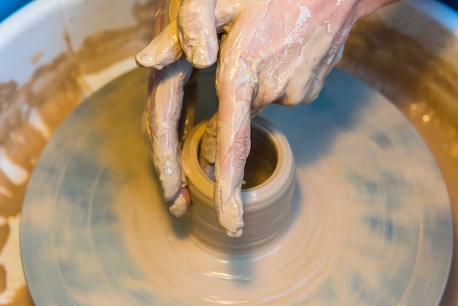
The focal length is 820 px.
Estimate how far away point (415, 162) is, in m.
0.495
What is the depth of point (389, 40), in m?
0.577
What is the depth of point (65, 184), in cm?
48.6
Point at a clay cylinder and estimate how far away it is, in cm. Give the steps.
Location: (255, 191)
Edges: (213, 248), (279, 131)
Span in pixels = √((279 - 213)² + (248 - 131)²) = 134 px
Real span ≈ 7.2 cm
Depth = focal length × real span / span in pixels = 820 × 7.2 / 134 = 44.1 cm
